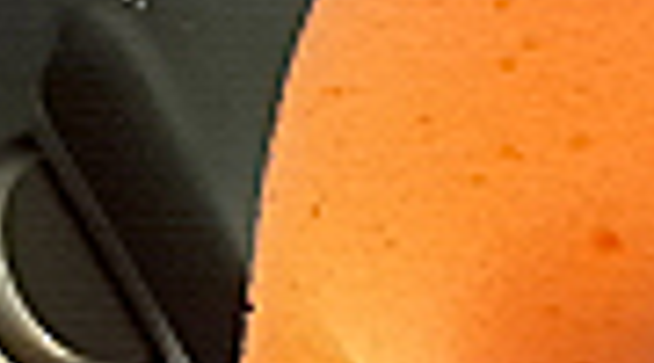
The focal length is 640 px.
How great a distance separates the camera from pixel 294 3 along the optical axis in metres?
0.285

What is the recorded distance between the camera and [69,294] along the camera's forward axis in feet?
0.895

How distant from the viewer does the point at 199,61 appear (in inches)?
11.90

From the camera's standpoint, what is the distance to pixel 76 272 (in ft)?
0.913

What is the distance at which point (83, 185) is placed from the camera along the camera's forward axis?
282 mm

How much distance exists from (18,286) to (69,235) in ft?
0.104

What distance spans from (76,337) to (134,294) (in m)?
0.030

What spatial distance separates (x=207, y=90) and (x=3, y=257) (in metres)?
0.109

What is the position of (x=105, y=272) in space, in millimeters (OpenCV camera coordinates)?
(-95, 40, 289)

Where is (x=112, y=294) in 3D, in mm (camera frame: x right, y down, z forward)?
(-92, 49, 289)

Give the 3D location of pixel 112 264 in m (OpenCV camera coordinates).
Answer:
(-0.091, 0.037, 0.288)

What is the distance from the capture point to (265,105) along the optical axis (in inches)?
11.70

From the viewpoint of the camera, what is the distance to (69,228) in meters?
0.283

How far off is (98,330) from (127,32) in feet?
0.436

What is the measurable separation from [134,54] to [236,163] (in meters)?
0.066

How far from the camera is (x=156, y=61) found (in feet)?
1.004

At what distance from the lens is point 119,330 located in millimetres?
285
